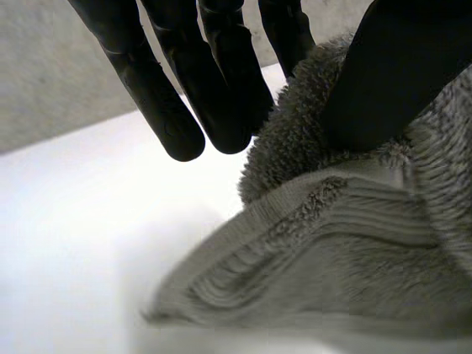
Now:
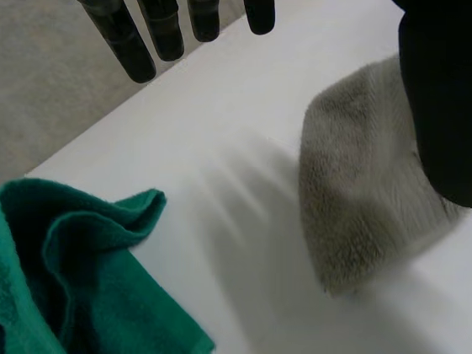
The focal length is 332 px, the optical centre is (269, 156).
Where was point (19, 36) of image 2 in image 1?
out of view
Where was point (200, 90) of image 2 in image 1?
[97, 164]
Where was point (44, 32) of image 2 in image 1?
out of view
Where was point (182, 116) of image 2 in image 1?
[65, 188]
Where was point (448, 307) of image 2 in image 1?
out of view
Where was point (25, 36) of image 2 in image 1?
out of view
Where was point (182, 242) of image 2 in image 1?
out of view
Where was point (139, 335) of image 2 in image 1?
out of view
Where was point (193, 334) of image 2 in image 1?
out of view
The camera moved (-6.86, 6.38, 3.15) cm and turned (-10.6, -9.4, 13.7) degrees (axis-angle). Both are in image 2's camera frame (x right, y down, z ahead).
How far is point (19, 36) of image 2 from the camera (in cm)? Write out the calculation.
In image 1: out of view, so can't triangulate
Depth by eye ≈ 50.2 cm
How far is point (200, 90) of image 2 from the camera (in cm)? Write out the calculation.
In image 1: (97, 164)
Lens distortion: small
Without the rotation = (97, 164) rotated by (10.6, 9.4, -13.7) degrees = (160, 136)
Shift in y = 136 - 90 = 46 px
Pixels from centre = 136 - 156 = -20 px
Depth = (focal length · move down - pixels from centre · move ahead) / shift = (332 · 6.38 - (-20) · 3.15) / 46 = (2118.16 - (-63)) / 46 = 2181.16 / 46 = 47.4 cm
